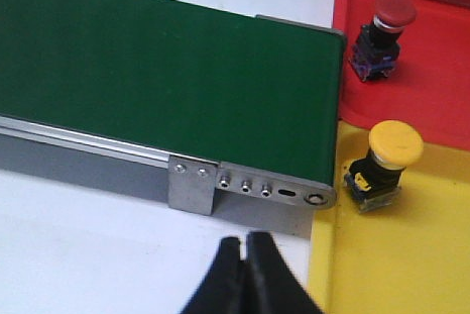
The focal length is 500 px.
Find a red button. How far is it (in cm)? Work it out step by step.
Pixel: (394, 10)
Edge pixels: (375, 11), (416, 11)
Span in pixels = 416 - 375 = 41 px
Actual span: about 3.5 cm
Distance = focal length * actual span / span in pixels = 500 * 3.5 / 41 = 42.7 cm
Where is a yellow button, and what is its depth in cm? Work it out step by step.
Pixel: (394, 141)
Edge pixels: (369, 143), (423, 143)
Span in pixels = 423 - 369 = 54 px
Actual span: about 3.7 cm
Distance = focal length * actual span / span in pixels = 500 * 3.7 / 54 = 34.3 cm
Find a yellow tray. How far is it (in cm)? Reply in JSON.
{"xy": [444, 281], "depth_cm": 36.7}
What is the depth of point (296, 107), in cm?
36.3
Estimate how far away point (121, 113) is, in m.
0.340
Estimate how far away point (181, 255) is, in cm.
35.8
